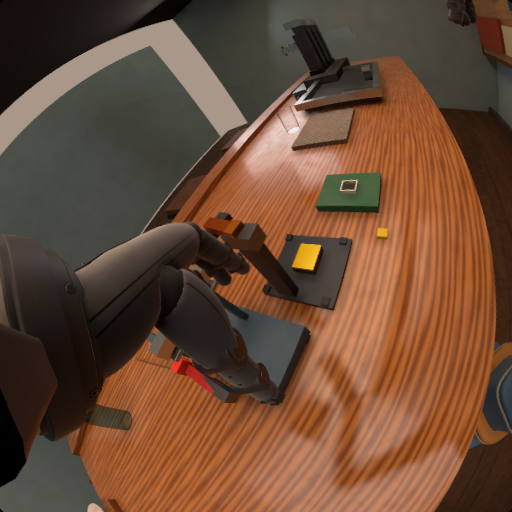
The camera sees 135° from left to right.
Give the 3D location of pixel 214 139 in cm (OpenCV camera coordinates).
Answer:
(-109.6, -307.7, 509.8)

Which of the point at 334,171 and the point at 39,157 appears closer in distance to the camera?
the point at 334,171

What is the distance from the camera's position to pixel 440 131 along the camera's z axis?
463 millimetres

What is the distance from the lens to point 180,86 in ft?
13.046

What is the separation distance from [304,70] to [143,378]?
387.6cm

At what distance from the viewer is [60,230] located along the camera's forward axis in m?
2.659

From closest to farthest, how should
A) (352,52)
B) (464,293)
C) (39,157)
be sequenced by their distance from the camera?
1. (464,293)
2. (352,52)
3. (39,157)

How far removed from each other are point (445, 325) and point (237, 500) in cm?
49.2

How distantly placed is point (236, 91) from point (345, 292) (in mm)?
4209

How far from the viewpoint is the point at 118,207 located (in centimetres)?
351.3

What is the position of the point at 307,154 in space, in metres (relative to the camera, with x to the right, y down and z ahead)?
(0.192, -0.379, 0.734)

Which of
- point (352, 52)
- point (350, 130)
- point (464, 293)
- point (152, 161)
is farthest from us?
point (152, 161)

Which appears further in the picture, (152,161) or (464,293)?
(152,161)

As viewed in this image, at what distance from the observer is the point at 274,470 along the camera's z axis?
0.243 m

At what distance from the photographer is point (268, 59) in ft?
7.972

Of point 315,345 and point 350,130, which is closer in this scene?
point 315,345

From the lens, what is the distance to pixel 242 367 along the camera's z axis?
3.96 inches

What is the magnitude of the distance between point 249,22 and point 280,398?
4.063 meters

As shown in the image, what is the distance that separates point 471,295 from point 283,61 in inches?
147.73

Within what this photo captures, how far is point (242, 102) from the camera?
132.88 inches

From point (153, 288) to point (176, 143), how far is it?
5248 millimetres

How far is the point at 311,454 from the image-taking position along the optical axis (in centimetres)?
24.0

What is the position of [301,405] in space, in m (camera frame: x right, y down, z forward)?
(0.078, 0.255, 0.304)
